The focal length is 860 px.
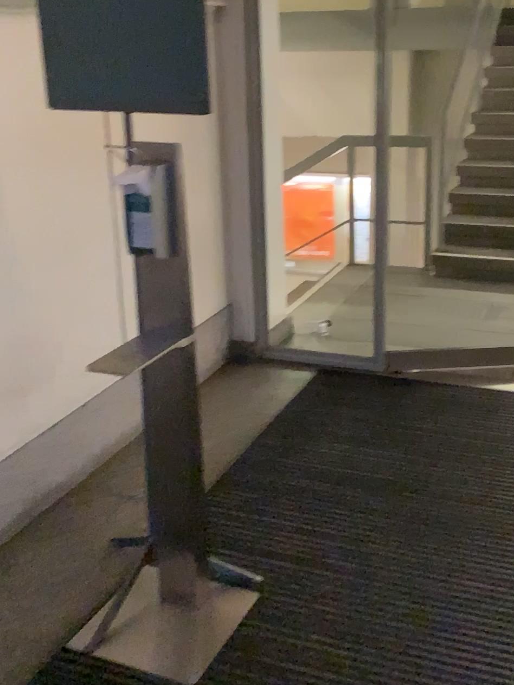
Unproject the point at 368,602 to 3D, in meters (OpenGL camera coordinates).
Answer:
(0.33, -0.75, -2.57)

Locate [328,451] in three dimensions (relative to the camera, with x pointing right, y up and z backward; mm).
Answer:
(285, -434, -3477)

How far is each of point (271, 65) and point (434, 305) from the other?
1476mm

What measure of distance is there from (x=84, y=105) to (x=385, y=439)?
6.35 feet

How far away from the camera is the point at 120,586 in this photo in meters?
2.63

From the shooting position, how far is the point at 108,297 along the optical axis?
337 cm

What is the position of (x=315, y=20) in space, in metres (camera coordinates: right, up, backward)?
(0.28, 1.55, -4.06)

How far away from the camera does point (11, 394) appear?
2878mm

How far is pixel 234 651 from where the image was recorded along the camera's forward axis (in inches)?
94.6

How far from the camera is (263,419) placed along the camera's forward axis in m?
3.76

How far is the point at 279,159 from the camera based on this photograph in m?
4.44

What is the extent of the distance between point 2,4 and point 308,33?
1.90 metres

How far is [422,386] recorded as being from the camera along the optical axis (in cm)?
403

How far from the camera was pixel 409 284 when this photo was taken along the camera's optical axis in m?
4.60

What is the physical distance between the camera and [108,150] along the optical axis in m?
3.12

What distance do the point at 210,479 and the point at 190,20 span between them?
1.72 metres

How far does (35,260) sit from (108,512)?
90cm

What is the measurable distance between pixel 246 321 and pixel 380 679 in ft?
7.97

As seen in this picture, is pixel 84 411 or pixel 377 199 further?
pixel 377 199
